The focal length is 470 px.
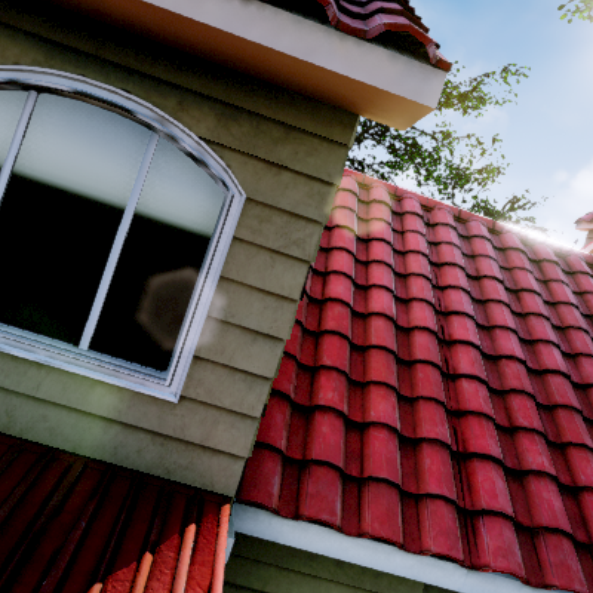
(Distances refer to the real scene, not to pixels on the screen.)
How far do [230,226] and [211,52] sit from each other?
1002 mm

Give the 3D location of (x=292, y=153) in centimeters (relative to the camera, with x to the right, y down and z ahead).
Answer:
(-3, -88, 282)

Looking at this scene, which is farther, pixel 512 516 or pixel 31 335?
pixel 512 516

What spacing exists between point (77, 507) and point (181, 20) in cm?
255

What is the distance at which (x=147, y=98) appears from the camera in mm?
2678

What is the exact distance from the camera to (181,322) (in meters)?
2.90

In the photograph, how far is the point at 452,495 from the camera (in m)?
4.12

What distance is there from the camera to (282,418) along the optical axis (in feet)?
13.3

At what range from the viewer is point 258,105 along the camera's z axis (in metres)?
2.76

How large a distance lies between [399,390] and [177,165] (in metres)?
3.06

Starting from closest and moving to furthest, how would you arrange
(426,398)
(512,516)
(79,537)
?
(79,537)
(512,516)
(426,398)

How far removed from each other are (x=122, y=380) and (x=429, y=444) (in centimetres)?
280

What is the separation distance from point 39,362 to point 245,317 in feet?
4.02

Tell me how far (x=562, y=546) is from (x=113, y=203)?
4381mm

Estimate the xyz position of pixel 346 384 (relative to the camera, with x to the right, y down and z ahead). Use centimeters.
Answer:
(45, 79, 452)

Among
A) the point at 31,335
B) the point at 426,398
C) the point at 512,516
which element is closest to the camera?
the point at 31,335

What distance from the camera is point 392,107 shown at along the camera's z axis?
2570 mm

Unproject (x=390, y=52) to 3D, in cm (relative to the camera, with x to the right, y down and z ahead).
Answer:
(48, -127, 235)

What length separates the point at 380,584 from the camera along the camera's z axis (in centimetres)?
439

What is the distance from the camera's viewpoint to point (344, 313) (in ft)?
16.5

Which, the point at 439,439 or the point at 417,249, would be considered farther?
the point at 417,249

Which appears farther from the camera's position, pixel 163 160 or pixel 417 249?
pixel 417 249

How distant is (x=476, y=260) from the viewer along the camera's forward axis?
6489 millimetres
